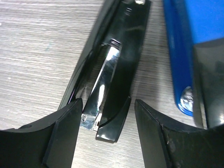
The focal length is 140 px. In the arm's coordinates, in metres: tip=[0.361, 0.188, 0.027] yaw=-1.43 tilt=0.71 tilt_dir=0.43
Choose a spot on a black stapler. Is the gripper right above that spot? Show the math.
Black stapler: at (119, 70)
Spot straight below the gripper: (108, 102)
Offset right in the picture ≈ 0.014 m
Offset up in the picture ≈ 0.035 m
Picture right, in the arm's axes = (cos(yaw), sin(yaw)) = (cos(-1.43), sin(-1.43)) = (0.140, -0.990)
Picture up, in the arm's axes = (-sin(yaw), cos(yaw)) = (0.990, 0.140)
Move = offset right × picture right + offset up × picture up = 0.014 × (0.140, -0.990) + 0.035 × (0.990, 0.140) = (0.037, -0.009) m
Goal = tip + move = (0.361, 0.188) + (0.037, -0.009) = (0.398, 0.179) m
Distance to move = √(0.037² + (-0.009)²) = 0.038 m
Lined up (within 0.02 m)? 0.038 ≥ 0.02, so no
